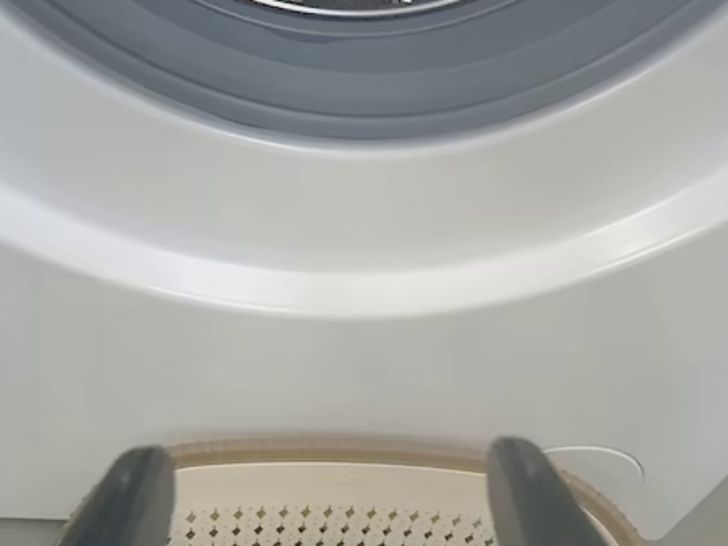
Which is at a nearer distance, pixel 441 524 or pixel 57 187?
pixel 57 187

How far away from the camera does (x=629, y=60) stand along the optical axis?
28.8 centimetres

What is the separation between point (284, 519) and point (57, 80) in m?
0.249

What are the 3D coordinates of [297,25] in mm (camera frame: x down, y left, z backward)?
(-87, 23, -288)

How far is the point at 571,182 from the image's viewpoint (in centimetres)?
32.2

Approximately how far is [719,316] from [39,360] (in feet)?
1.000

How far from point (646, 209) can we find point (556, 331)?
68mm

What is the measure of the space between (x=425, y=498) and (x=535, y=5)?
9.99 inches

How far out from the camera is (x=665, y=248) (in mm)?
334

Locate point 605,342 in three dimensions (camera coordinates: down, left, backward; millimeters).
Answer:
(33, -113, -375)

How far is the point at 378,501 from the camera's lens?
41.8 centimetres

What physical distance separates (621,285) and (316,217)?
0.134 m

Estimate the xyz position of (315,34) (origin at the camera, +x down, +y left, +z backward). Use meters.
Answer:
(-0.083, 0.017, -0.288)

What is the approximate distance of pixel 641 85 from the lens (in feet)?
0.968

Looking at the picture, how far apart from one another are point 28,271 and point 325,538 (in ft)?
0.709

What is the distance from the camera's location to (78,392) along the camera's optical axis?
0.365 meters

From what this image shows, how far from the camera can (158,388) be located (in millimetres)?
367

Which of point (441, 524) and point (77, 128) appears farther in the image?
point (441, 524)

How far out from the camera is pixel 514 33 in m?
0.285

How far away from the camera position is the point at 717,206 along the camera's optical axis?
1.062 ft
